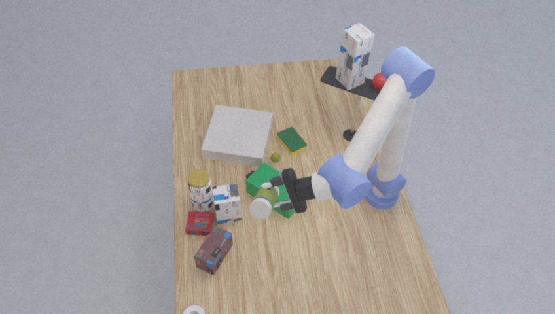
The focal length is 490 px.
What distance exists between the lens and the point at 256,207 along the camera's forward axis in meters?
1.19

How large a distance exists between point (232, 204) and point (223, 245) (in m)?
0.14

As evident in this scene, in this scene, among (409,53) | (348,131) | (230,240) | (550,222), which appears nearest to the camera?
(409,53)

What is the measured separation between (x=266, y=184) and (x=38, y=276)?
1.52 metres

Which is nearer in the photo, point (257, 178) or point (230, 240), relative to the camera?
point (230, 240)

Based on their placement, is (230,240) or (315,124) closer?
(230,240)

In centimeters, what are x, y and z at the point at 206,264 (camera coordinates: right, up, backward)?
(-21.4, -32.4, -146.6)

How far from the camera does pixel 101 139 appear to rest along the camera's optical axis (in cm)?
274.3

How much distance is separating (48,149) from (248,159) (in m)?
1.49

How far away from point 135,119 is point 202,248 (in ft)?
5.14

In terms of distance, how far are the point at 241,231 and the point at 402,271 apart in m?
0.53

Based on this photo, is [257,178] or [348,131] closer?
[257,178]

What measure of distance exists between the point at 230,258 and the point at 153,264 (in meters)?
0.86

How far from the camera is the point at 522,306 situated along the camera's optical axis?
2.19m

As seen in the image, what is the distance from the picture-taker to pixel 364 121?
118.8 centimetres

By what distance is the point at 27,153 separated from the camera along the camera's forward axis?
8.742ft

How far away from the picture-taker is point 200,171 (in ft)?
5.14

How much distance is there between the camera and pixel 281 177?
1.21 meters

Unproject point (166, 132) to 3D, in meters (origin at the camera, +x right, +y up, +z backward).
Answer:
(-0.634, 0.140, -2.786)

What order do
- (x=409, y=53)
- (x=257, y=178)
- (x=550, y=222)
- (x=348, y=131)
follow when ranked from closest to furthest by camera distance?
(x=409, y=53)
(x=257, y=178)
(x=348, y=131)
(x=550, y=222)

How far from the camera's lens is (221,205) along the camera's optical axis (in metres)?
1.54

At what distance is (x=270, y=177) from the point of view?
5.443 ft

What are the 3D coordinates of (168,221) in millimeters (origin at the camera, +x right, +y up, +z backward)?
(-541, -320, -2420)
